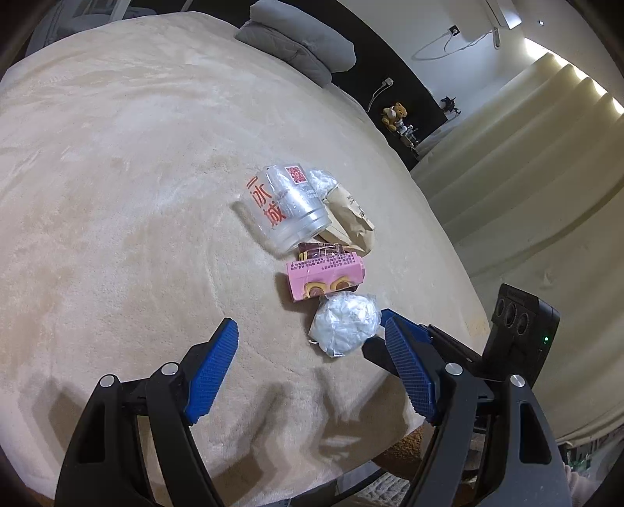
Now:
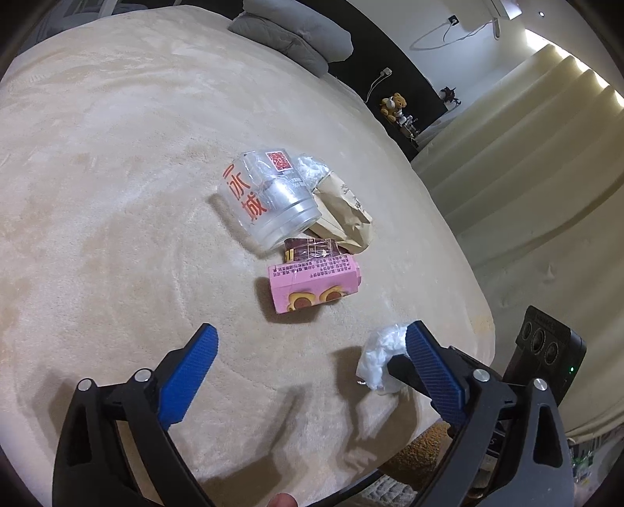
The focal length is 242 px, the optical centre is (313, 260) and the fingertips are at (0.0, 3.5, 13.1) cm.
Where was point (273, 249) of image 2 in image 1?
[289, 251]
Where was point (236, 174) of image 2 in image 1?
[259, 185]
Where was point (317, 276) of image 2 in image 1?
[328, 269]
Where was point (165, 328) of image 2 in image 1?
[201, 315]
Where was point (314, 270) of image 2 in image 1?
[325, 264]
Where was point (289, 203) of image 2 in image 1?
[305, 212]
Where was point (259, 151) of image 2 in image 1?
[279, 165]
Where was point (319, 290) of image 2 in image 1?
[330, 280]
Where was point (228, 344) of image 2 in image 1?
[254, 330]
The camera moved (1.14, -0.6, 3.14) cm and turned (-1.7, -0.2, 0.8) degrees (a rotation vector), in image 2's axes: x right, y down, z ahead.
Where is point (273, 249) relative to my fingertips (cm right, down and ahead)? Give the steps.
Match in image 1: (289, 251)
Lens distortion: small
With the camera's turn undone = (289, 251) rotated by (1.7, 0.2, -0.8) degrees = (290, 244)
Parallax in x = 290 − 273 = 17 px
Pixels from centre = 290 − 313 = -23 px
Depth = (focal length × move right − pixels from centre × move ahead) ÷ parallax = (242 × 1.14 − (-23) × 3.14) ÷ 17 = (275.88 − (-72.22)) ÷ 17 = 348.1 ÷ 17 = 20.5 cm
Right of the camera = (x − centre x) × depth ÷ focal length = (273 − 313) × 20.5 ÷ 242 = -3.4 cm
Down from the camera = (y − centre y) × depth ÷ focal length = (249 − 260) × 20.5 ÷ 242 = -0.9 cm
Offset = (right, down, depth) − fingertips = (-3.4, -0.9, 20.5) − (0.0, 3.5, 13.1) = (-3.4, -4.4, 7.4) cm
If I closed now, would that point be between the fingertips? no
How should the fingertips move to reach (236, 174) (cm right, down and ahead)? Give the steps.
Match in image 1: (259, 185)
Lens distortion: too large to triangulate
Depth by eye ≈ 17.4 cm
Right of the camera ≈ -6.0 cm
Down from the camera ≈ -6.8 cm
Offset = (right, down, depth) − fingertips = (-6.0, -6.8, 17.4) − (0.0, 3.5, 13.1) = (-6.0, -10.3, 4.3) cm
If I closed now, would that point be between the fingertips? no
